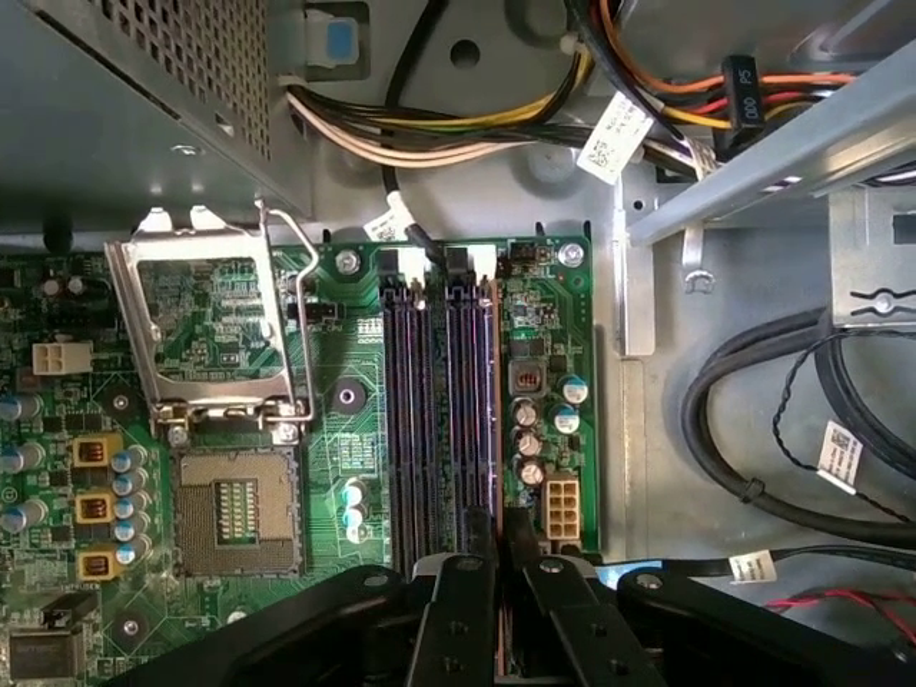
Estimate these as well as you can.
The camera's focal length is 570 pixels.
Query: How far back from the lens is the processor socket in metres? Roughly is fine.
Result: 0.18 metres
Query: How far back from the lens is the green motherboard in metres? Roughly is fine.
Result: 0.19 metres
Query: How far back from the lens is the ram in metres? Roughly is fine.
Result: 0.18 metres
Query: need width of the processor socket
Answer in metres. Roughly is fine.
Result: 0.04 metres
